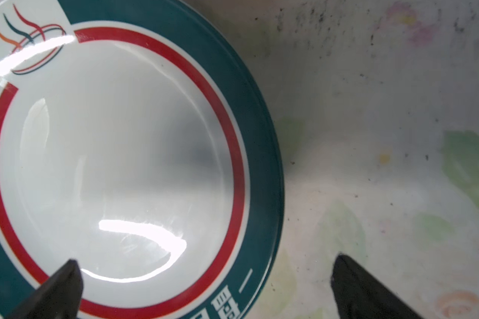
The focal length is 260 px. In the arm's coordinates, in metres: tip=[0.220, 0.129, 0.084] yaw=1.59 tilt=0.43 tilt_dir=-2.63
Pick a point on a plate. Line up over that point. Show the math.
Plate: pixel (103, 151)
Going straight down, the gripper lands at: (222, 208)
Gap right in the image ≈ -0.075 m
Gap up in the image ≈ 0.028 m
Image right, in the arm's axes = (cos(yaw), sin(yaw)) = (cos(1.59), sin(1.59)) = (-0.019, 1.000)
Image up, in the arm's axes = (-sin(yaw), cos(yaw)) = (-1.000, -0.019)
Move = gap right × image right + gap up × image up = -0.075 × (-0.019, 1.000) + 0.028 × (-1.000, -0.019) = (-0.027, -0.076) m
Goal = tip + move = (0.220, 0.129) + (-0.027, -0.076) = (0.193, 0.053) m
Distance to move = √((-0.027)² + (-0.076)²) = 0.081 m
Lined up before the move (within 0.02 m)? 0.081 ≥ 0.02, so no
